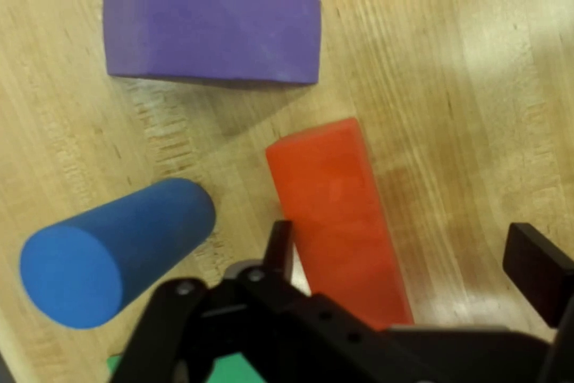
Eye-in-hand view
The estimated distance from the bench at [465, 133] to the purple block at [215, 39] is 11.4 centimeters.
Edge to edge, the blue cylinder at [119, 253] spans 3.6 centimeters.
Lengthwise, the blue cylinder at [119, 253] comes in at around 8.4 centimeters.
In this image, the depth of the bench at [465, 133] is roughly 17.8 centimeters.
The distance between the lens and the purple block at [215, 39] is 14.7 centimeters.
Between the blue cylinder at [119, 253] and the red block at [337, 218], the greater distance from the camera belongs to the red block.
